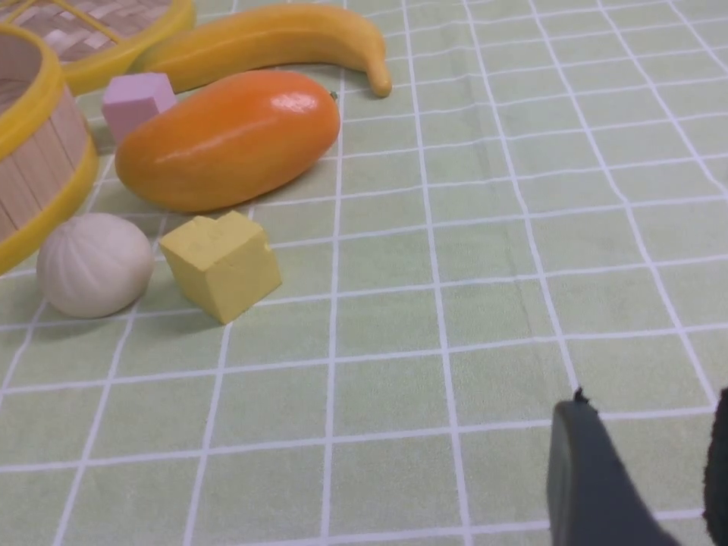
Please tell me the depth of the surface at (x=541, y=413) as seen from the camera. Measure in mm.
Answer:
256 mm
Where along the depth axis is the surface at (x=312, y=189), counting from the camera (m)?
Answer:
0.381 m
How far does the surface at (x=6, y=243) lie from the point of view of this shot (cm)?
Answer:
35.9 cm
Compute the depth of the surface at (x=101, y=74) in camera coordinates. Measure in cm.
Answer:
50.8 cm
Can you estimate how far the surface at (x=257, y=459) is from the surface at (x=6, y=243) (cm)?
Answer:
19.5 cm
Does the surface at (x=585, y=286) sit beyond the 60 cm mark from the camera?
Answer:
no
